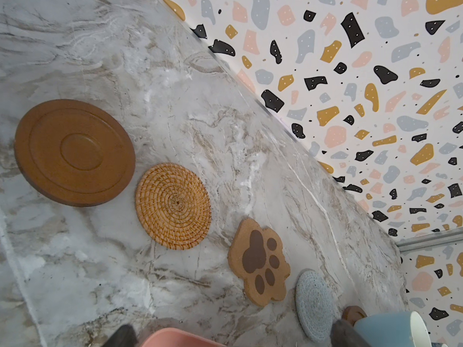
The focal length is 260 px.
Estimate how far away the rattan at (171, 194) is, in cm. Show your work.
Real span ≈ 10.6 cm
Edges: (169, 162), (176, 249)
Span in the image = √((176 - 169)² + (249 - 162)²) = 87 px
Depth = focal length × real span / span in the image = 260 × 10.6 / 87 = 31.7 cm
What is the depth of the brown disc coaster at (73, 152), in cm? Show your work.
Real span ≈ 10.8 cm
Edges: (60, 202), (88, 104)
Span in the image = √((88 - 60)² + (202 - 104)²) = 102 px
Depth = focal length × real span / span in the image = 260 × 10.8 / 102 = 27.5 cm
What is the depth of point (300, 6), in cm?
44.3
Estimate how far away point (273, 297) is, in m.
0.386
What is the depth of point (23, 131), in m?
0.238
